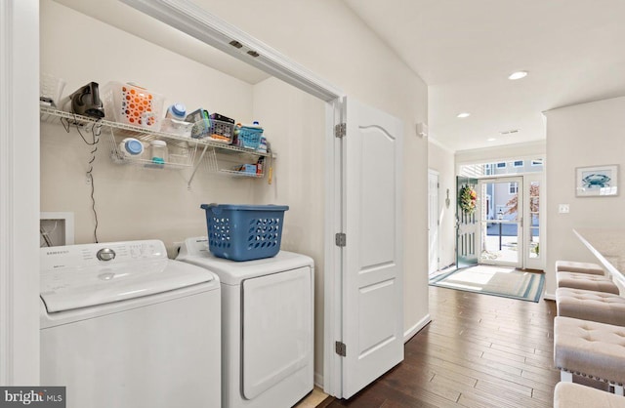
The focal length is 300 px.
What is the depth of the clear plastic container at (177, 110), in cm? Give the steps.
Opposite edges: (165, 113), (186, 113)
True span ≈ 13.7 cm
Span in the image = 186 - 165 = 21 px
Depth = focal length * true span / span in the image = 300 * 13.7 / 21 = 195.7 cm
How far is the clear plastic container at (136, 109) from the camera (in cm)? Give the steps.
Opposite edges: (101, 94), (163, 108)
True span ≈ 36.9 cm
Span in the image = sqrt((163 - 101)^2 + (108 - 94)^2) = 64 px
Depth = focal length * true span / span in the image = 300 * 36.9 / 64 = 173.0 cm
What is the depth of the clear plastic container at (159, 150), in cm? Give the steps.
Opposite edges: (159, 140), (159, 164)
True span ≈ 16.6 cm
Span in the image = 164 - 140 = 24 px
Depth = focal length * true span / span in the image = 300 * 16.6 / 24 = 207.5 cm
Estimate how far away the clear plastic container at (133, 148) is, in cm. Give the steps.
Opposite edges: (119, 147), (144, 147)
True span ≈ 15.2 cm
Span in the image = 144 - 119 = 25 px
Depth = focal length * true span / span in the image = 300 * 15.2 / 25 = 182.4 cm
